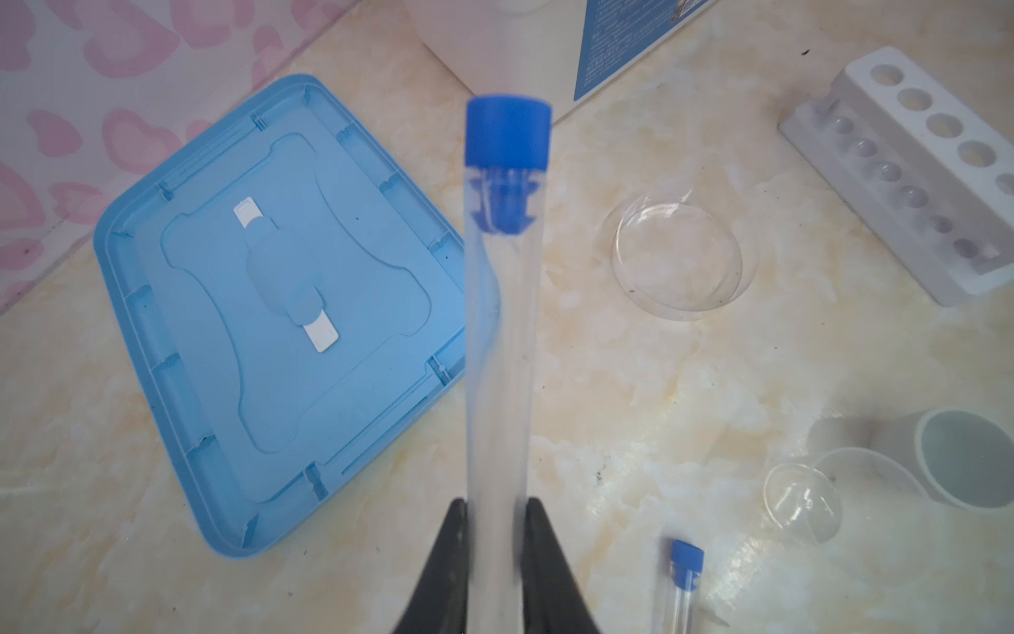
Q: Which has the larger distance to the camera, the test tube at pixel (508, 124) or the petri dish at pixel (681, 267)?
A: The petri dish.
